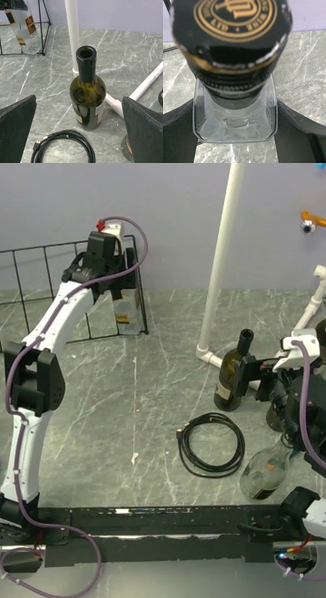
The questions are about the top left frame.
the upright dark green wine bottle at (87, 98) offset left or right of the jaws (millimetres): right by 13
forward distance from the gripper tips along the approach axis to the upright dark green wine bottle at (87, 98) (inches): 3
